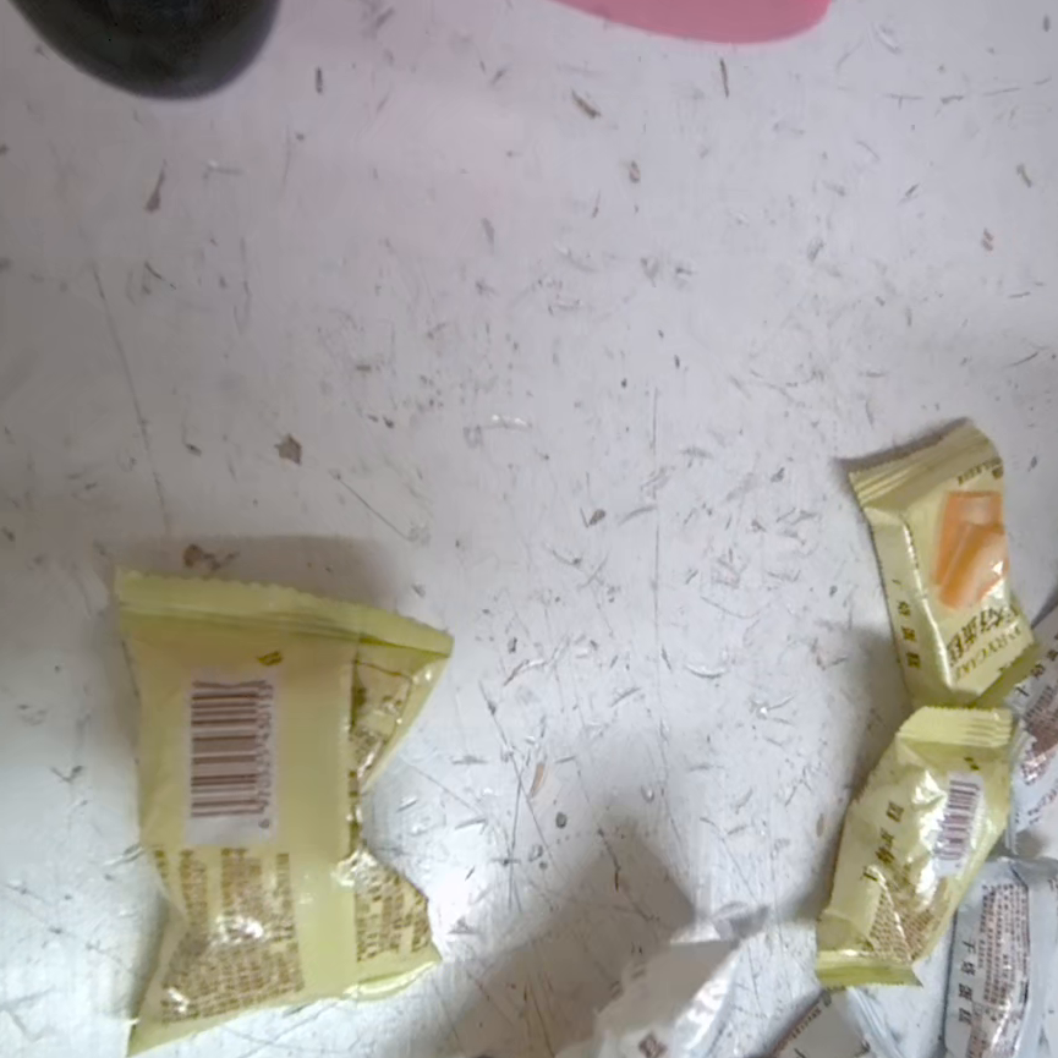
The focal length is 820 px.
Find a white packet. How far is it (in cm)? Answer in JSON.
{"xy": [1010, 916], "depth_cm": 26.7}
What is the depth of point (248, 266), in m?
0.142
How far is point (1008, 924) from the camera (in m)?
0.267
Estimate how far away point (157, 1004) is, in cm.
14.5
